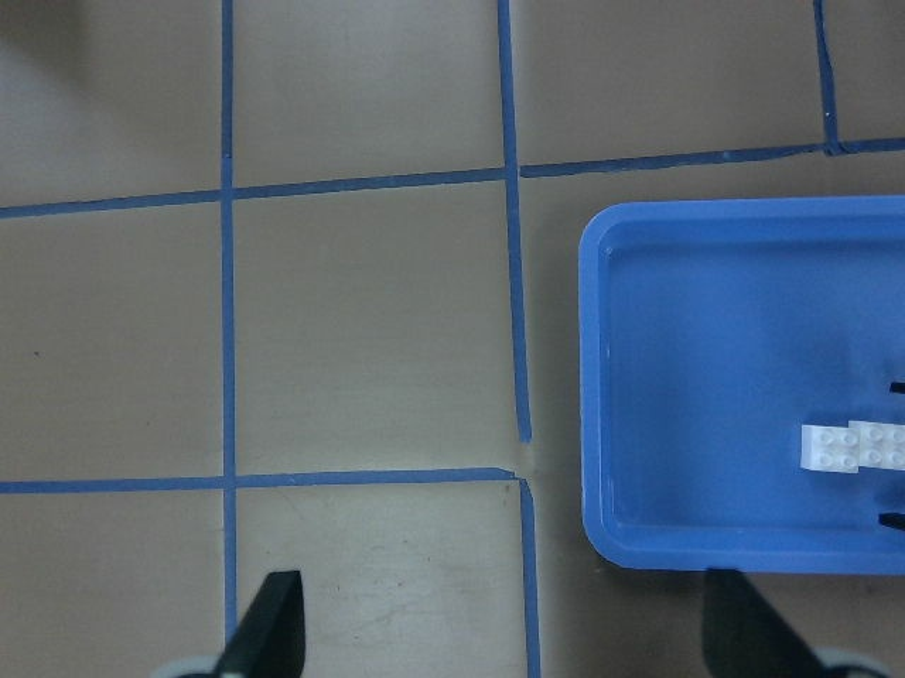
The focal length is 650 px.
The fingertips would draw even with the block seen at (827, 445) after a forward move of 0.30 m.
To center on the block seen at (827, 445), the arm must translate right.
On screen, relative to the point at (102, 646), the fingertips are higher.
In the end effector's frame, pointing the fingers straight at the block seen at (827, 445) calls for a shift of 0.25 m right and 0.05 m down.
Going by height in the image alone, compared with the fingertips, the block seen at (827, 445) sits higher.
